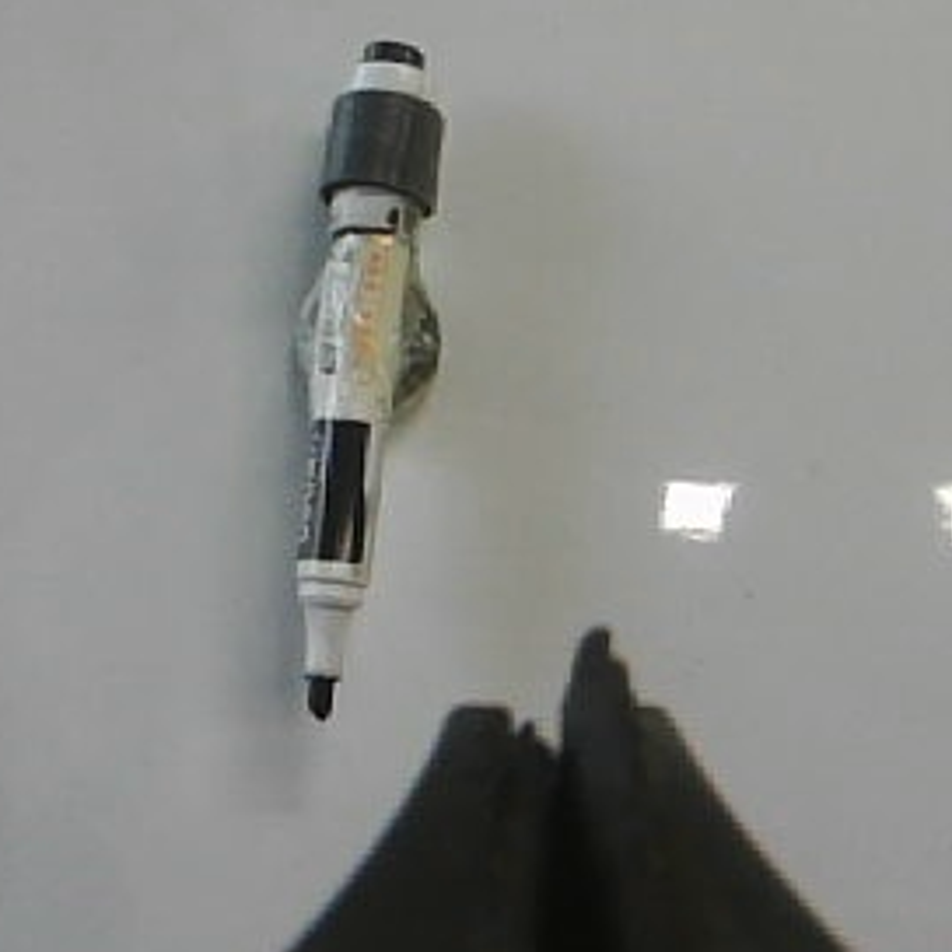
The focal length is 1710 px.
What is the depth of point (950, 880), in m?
0.36
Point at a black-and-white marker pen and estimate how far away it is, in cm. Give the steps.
Position in the image: (362, 372)
Endpoints: (365, 590), (374, 44)
Size in the image = √((374 − 365)² + (590 − 44)²) = 546 px
True size ≈ 10.6 cm
Depth = focal length × true size / size in the image = 1710 × 10.6 / 546 = 33.2 cm
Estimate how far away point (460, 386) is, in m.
0.37
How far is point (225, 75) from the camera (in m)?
0.38
